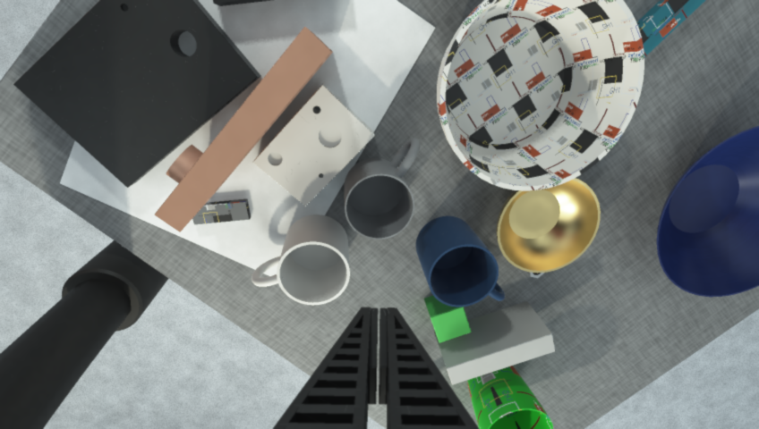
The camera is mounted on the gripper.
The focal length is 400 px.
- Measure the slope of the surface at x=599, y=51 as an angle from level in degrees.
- 75°
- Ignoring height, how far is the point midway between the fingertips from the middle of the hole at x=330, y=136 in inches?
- 0.9in
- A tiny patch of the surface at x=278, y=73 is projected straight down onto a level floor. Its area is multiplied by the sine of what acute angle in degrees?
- 90°
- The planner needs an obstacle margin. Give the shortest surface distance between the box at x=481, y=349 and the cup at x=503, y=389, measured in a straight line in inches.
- 1.8in
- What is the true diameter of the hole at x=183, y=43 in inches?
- 1.0in
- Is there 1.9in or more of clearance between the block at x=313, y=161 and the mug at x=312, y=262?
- nope
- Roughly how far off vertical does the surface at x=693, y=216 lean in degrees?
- 90°
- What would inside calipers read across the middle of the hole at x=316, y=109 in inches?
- 0.3in
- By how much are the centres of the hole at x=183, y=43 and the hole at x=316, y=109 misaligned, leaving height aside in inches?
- 5.5in
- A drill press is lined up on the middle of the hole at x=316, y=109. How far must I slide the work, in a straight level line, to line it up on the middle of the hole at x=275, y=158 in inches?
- 2.7in
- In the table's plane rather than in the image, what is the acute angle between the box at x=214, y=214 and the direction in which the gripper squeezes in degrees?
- 5°
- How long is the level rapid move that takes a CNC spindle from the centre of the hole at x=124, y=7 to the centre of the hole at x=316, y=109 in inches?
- 7.7in
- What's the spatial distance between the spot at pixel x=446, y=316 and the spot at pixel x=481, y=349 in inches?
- 2.5in
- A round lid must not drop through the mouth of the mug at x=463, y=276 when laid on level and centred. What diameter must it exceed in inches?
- 2.9in
